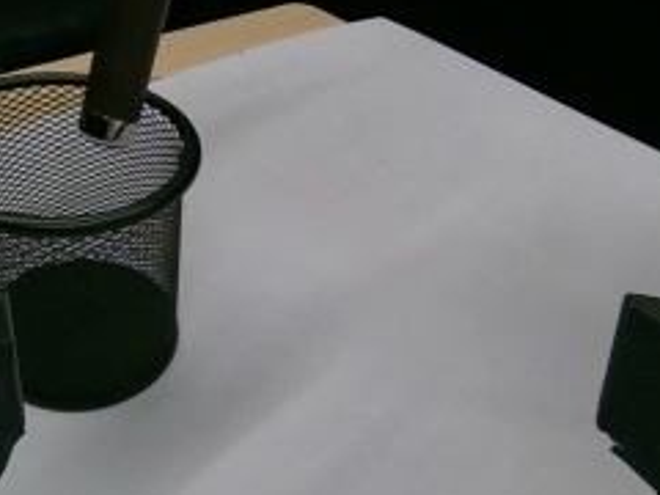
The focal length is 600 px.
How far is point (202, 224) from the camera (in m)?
0.326
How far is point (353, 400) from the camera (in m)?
0.262
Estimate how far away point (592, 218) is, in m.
0.390
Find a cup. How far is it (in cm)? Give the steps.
Position in the image: (59, 202)
Edges: (17, 76), (157, 378)
Size in pixels = √((157 − 17)² + (378 − 76)²) = 333 px
Physical size ≈ 12.6 cm
Distance from the camera = focal length × physical size ÷ size in pixels = 600 × 12.6 ÷ 333 = 22.7 cm
